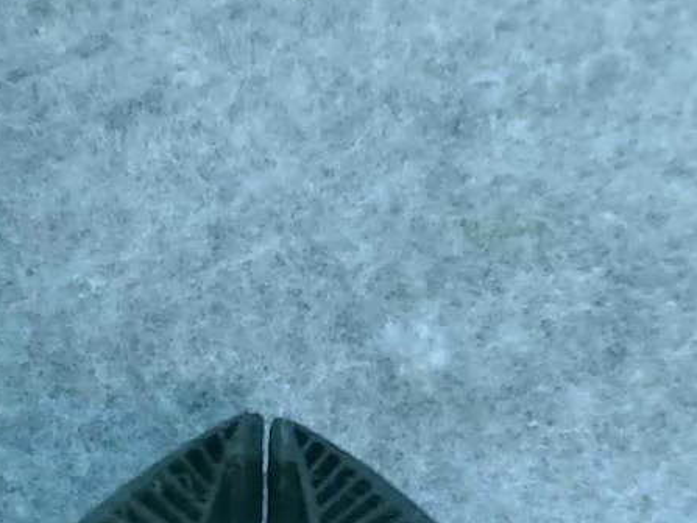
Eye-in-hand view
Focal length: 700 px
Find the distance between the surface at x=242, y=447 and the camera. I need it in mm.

~112 millimeters.

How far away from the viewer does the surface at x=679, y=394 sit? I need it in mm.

~135 millimeters.

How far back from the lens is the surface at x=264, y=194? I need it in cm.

~14.8 centimeters.

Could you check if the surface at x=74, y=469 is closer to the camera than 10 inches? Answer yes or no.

Yes.

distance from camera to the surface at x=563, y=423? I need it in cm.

~13.5 centimeters.

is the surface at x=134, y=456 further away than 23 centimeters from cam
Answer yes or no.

No.

